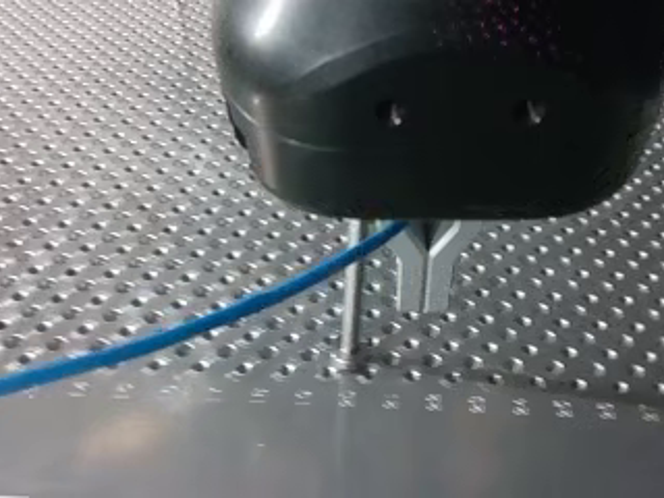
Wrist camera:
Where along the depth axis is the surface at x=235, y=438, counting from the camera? 270 millimetres
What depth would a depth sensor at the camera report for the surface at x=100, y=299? 336 millimetres
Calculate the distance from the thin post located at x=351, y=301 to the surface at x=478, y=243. 128 millimetres
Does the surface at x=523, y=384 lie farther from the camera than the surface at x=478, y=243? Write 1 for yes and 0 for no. 0
